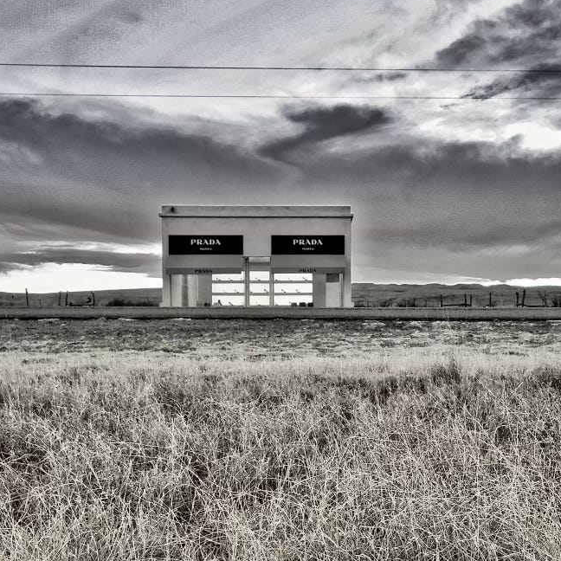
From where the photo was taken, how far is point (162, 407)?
5.91 metres

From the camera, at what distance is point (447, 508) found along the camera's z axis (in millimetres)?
3118

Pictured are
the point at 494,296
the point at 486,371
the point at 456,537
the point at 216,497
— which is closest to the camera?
the point at 456,537

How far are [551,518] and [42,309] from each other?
24.7m

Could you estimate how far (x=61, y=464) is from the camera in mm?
3849

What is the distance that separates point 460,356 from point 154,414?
233 inches

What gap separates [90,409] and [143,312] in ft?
52.4

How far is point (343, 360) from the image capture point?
888cm

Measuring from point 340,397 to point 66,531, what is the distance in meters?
3.74

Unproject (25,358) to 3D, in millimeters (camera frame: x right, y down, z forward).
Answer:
(-5094, 1574, 10391)

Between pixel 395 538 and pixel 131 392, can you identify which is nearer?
pixel 395 538

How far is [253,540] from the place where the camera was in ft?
8.68

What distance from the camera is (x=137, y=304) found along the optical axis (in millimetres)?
39804

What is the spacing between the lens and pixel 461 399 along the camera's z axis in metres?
5.99

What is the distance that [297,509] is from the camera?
3.22 metres

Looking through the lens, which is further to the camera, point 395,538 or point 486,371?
point 486,371

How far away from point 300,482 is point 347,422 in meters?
1.74

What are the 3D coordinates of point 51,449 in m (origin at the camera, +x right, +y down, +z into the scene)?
(-1.97, 1.46, 4.44)

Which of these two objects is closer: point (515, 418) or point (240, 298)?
point (515, 418)

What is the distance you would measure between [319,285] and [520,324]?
55.9ft

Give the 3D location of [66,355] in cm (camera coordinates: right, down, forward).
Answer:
(-461, 162, 1118)

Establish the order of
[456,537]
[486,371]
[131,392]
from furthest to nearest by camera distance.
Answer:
[486,371], [131,392], [456,537]

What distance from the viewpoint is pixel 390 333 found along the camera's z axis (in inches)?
587
